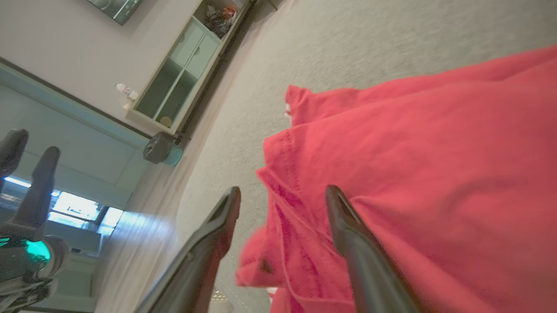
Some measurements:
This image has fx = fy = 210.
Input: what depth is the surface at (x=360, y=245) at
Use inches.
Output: 2.9 in
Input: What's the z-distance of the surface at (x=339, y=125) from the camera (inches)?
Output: 4.7 in
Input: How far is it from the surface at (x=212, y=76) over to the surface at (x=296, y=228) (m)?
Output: 2.557 m
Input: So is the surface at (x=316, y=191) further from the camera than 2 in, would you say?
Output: yes
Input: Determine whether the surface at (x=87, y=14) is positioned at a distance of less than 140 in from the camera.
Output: yes
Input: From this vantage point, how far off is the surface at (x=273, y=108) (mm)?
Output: 244 mm
